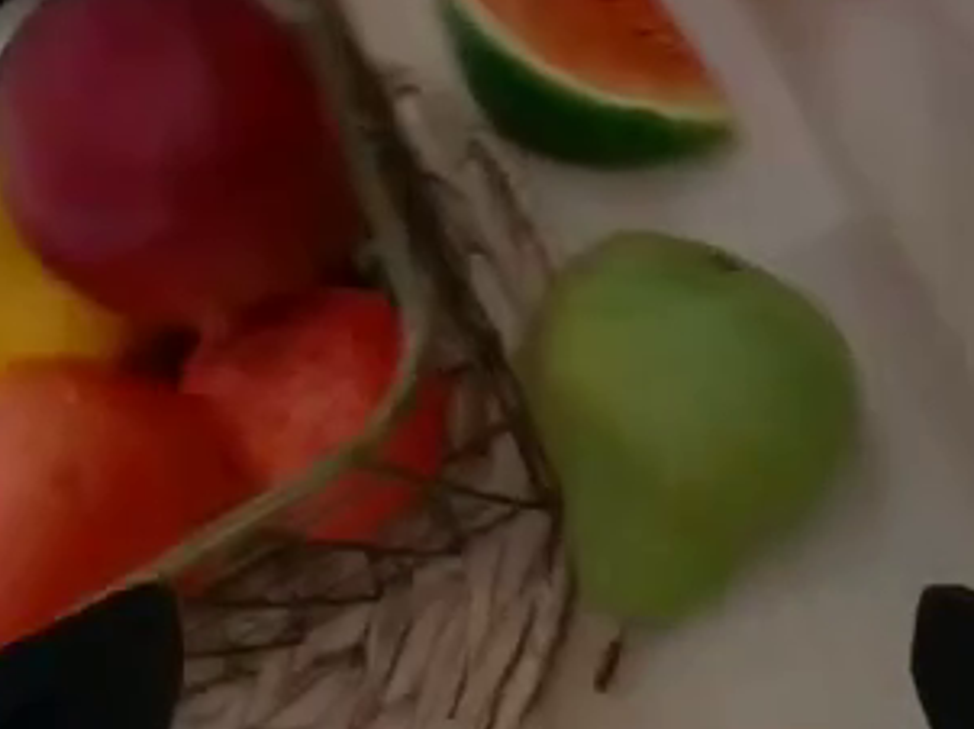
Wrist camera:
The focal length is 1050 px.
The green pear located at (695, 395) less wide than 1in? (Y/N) N
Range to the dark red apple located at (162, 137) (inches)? about 8.2in
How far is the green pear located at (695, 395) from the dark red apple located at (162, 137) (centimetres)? about 12.6cm
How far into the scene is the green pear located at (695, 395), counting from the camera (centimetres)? about 23.6cm
